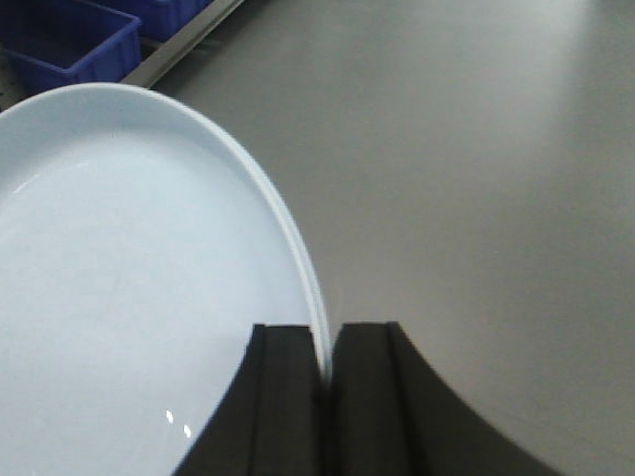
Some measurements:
Q1. I want to know how far the spot at (43, 234) is from the camera.
A1. From the lens, the spot at (43, 234) is about 178 mm away.

Q2. Depth order question: does the spot at (39, 114) come after the spot at (248, 282) going away from the camera? (Y/N)
A2. Y

Q3. What's the range from the camera to the pale plate seen at (115, 300)?
A3. The pale plate seen at (115, 300) lies at roughly 165 mm from the camera.

Q4. how much behind the spot at (39, 374) is the spot at (562, 171)
A4. The front-to-back separation from the spot at (39, 374) back to the spot at (562, 171) is 1327 mm.

Q5. Guess how far the spot at (135, 145) is from the lens.
A5. From the viewpoint of this photo, the spot at (135, 145) is 170 mm away.

Q6. What is the depth value of the spot at (171, 108)?
A6. The photo places the spot at (171, 108) at a depth of 154 mm.

Q7. Judging from the image, how far is the spot at (248, 282) from the spot at (39, 374)?
A7. distance from the spot at (248, 282) to the spot at (39, 374) is roughly 74 mm

